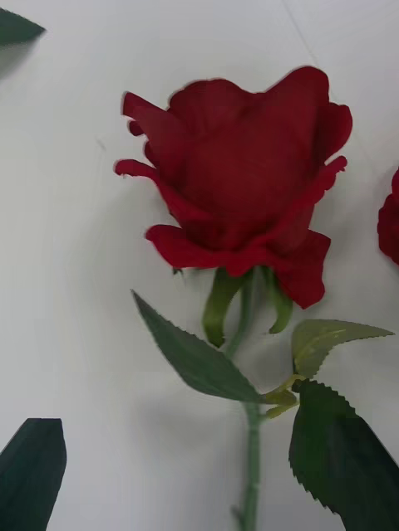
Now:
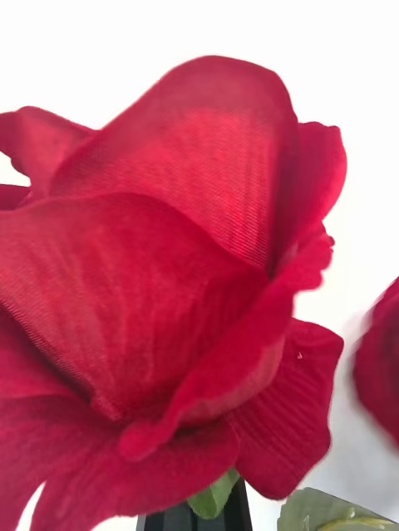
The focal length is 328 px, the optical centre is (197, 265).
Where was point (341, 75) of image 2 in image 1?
out of view
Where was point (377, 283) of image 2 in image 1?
out of view
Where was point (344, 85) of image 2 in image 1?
out of view
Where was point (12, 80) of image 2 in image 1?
out of view
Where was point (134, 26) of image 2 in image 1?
out of view
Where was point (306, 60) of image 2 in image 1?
out of view
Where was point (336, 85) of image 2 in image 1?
out of view
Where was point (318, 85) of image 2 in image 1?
out of view
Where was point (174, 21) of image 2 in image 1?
out of view
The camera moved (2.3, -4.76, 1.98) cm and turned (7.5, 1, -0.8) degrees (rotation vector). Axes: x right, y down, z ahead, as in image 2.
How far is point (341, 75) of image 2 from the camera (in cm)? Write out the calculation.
Match in image 1: out of view, so can't triangulate
Depth by eye ≈ 17.2 cm
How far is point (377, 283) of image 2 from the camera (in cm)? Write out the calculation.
Match in image 1: out of view, so can't triangulate
Depth by eye ≈ 15.7 cm
